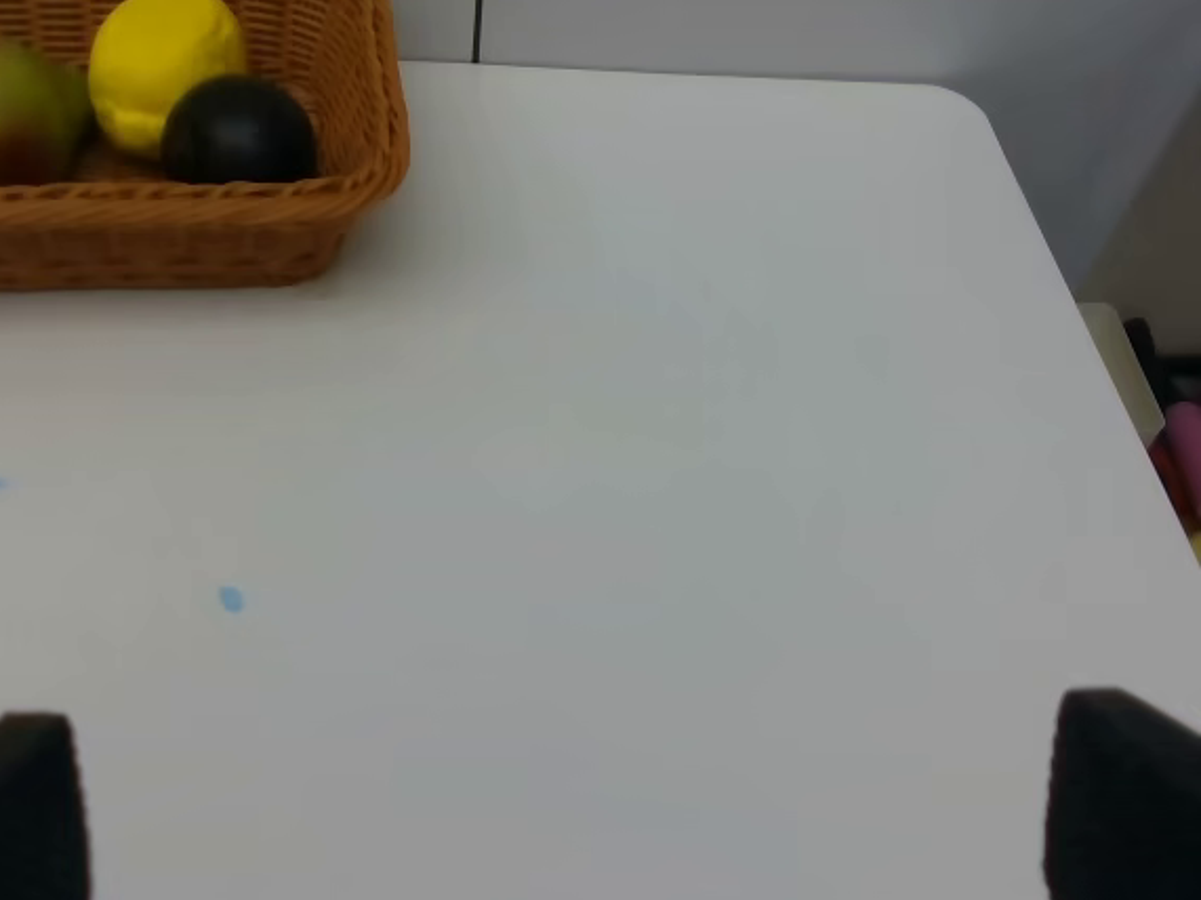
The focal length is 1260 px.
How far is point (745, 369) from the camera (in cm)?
54.4
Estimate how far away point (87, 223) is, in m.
0.475
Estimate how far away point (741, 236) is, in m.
0.606
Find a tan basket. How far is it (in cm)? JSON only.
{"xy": [118, 226], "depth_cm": 47.8}
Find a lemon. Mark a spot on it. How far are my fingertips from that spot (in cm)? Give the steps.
Where the fingertips would meet: at (576, 768), depth ≈ 12.0 cm
Lemon: at (171, 36), depth ≈ 53.6 cm
Ahead = object depth − fingertip depth = 53.6 − 12.0 = 41.6 cm
Right of the fingertips ≈ -15.4 cm
Down from the fingertips ≈ -20.1 cm
Straight-line distance = √(ahead² + right² + down²) = √(41.6² + (-15.4)² + (-20.1)²) = 48.7 cm
